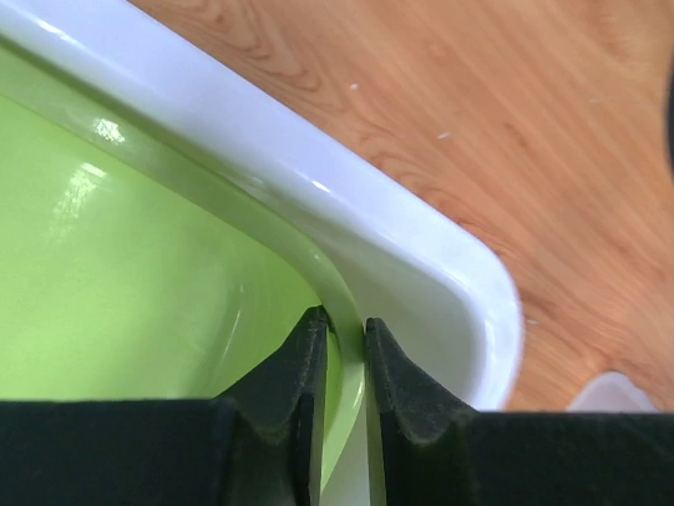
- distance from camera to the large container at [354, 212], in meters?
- The camera is 0.123 m from the large container at [354, 212].
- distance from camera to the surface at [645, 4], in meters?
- The camera is 0.329 m from the surface at [645, 4].
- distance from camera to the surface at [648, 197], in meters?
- The camera is 0.379 m from the surface at [648, 197].
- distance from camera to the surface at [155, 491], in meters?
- The camera is 0.030 m from the surface at [155, 491].
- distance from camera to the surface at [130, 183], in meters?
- The camera is 0.191 m from the surface at [130, 183].
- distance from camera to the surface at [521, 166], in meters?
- The camera is 0.320 m from the surface at [521, 166].
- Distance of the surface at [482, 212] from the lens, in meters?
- Around 0.317 m.
